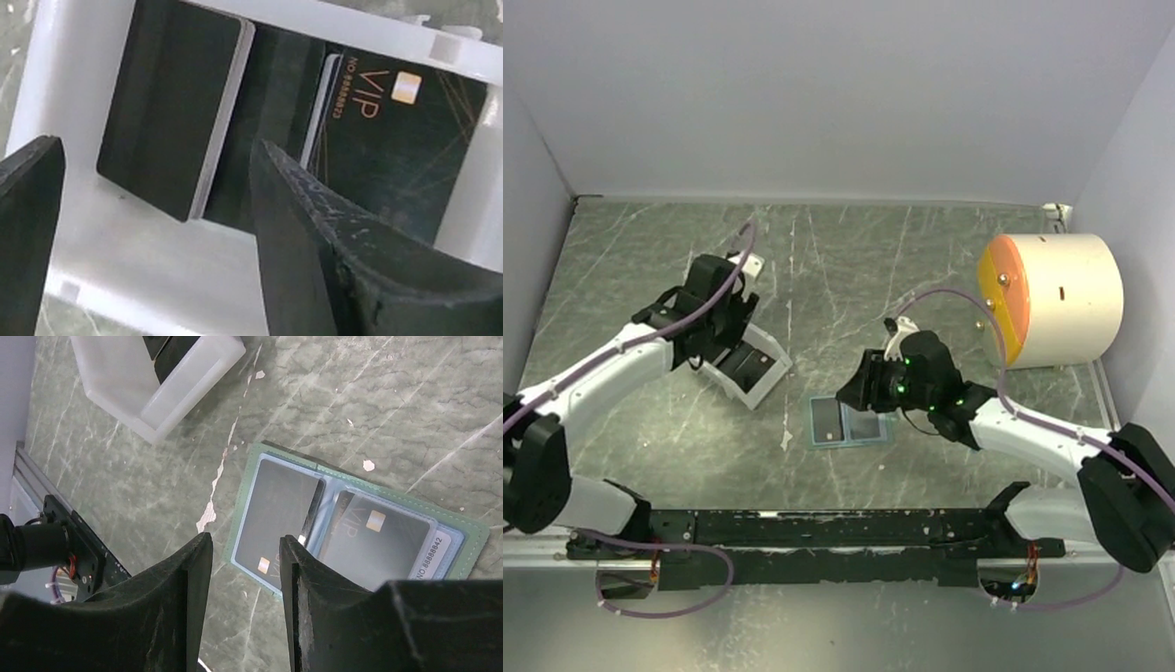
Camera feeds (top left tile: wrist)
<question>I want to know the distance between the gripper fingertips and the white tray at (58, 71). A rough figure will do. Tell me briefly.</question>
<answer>Straight-line range from the fingertips to the white tray at (58, 71): 7 cm.</answer>
